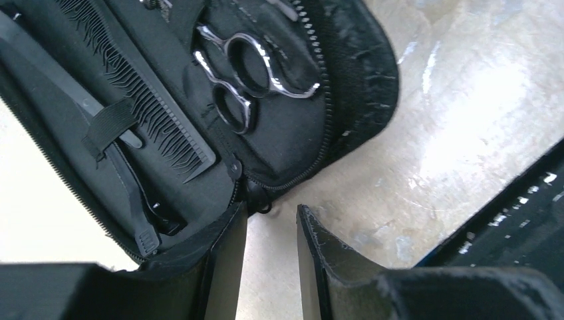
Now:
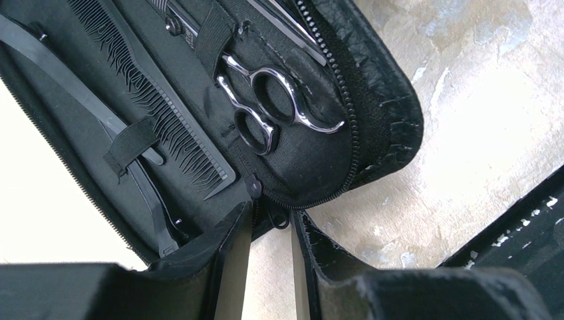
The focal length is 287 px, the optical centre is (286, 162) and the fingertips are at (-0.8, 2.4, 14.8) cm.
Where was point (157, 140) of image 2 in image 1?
[136, 122]
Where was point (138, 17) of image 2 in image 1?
out of view
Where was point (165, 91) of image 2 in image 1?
[142, 70]
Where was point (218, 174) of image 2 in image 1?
[198, 156]
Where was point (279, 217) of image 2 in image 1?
[262, 201]
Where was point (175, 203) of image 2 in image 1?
[155, 187]
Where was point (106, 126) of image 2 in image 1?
[83, 108]
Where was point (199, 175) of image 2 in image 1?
[178, 157]
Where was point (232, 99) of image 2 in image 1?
[209, 74]
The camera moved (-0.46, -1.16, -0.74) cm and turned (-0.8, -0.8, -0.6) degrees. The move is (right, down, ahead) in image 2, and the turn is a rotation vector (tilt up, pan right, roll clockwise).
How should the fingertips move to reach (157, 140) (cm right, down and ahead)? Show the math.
Same point in image 1: (136, 122)
Lens distortion: small
Without the rotation = (136, 122) rotated by (0.8, 0.8, 0.6) degrees = (141, 117)
Disparity in y = 117 − 140 = -23 px
Pixels from centre = 117 − 162 = -45 px
Depth = (focal length × move down − pixels from centre × move ahead) ÷ disparity = (287 × (-1.16) − (-45) × (-0.74)) ÷ (-23) = (-332.92 − 33.3) ÷ (-23) = -366.22 ÷ (-23) = 15.9 cm
Right of the camera = (x − centre x) × depth ÷ focal length = (157 − 286) × 15.9 ÷ 287 = -7.1 cm
Down from the camera = (y − centre y) × depth ÷ focal length = (140 − 162) × 15.9 ÷ 287 = -1.2 cm
Offset = (right, down, depth) − fingertips = (-7.1, -1.2, 15.9) − (-0.8, 2.4, 14.8) = (-6.3, -3.6, 1.1) cm
Between the fingers? no
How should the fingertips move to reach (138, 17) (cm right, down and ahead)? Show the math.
Same point in image 1: out of view, so can't triangulate
Depth ≈ 15.2 cm
Right of the camera ≈ -8.0 cm
Down from the camera ≈ -7.8 cm
Offset = (right, down, depth) − fingertips = (-8.0, -7.8, 15.2) − (-0.8, 2.4, 14.8) = (-7.2, -10.2, 0.4) cm
Between the fingers? no
